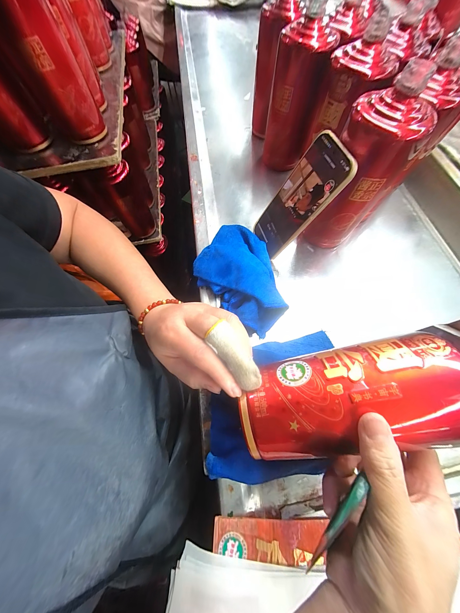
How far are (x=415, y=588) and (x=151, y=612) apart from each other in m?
0.833

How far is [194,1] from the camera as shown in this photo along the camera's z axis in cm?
80.8

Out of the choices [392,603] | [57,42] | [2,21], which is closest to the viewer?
[392,603]

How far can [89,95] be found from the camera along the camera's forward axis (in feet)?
1.108

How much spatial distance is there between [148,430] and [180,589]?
0.463 ft

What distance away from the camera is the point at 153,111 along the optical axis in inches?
30.60

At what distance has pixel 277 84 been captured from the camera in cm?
32.9

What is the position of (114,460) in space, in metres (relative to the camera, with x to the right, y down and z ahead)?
(-0.102, 0.136, 0.178)

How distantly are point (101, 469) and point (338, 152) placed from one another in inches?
15.03

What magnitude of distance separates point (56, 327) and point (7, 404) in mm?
58

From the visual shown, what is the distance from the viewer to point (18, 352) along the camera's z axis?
0.463ft

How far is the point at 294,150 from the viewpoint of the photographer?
377 millimetres

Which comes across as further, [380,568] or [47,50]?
[47,50]

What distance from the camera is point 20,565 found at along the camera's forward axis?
0.117 meters

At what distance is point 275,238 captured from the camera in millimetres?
311

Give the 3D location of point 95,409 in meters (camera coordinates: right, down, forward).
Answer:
(-0.108, 0.083, 0.162)

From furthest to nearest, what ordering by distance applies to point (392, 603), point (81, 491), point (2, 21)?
point (2, 21), point (81, 491), point (392, 603)

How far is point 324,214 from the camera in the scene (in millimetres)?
291

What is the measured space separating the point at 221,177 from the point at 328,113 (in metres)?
0.208

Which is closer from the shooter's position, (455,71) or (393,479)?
(393,479)

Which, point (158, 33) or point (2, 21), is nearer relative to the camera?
point (2, 21)

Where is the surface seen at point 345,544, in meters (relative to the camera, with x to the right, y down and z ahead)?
(0.080, 0.163, 0.138)

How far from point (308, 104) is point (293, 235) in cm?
21.7
